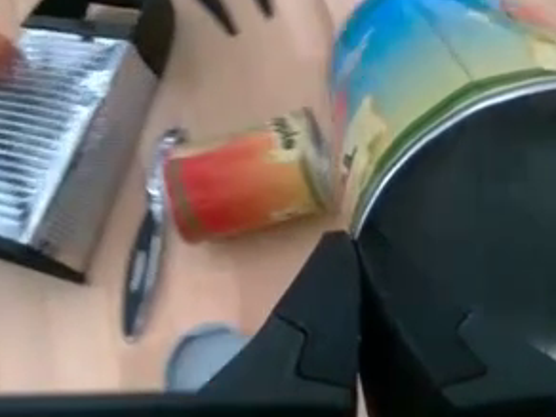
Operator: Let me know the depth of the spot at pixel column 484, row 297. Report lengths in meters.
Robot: 0.128 m from the camera.
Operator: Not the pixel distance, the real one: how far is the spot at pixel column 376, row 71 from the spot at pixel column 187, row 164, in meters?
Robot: Best guess: 0.278 m.
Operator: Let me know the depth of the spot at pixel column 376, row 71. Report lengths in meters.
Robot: Looks like 0.122 m.
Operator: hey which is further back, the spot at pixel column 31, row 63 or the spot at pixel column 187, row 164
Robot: I'd go with the spot at pixel column 31, row 63.
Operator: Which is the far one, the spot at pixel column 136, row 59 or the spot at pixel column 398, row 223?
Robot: I'd go with the spot at pixel column 136, row 59.
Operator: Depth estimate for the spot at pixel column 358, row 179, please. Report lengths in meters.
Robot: 0.106 m.
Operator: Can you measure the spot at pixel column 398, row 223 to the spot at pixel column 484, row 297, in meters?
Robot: Somewhere around 0.027 m.
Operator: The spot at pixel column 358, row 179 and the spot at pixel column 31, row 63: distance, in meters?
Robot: The distance is about 0.427 m.
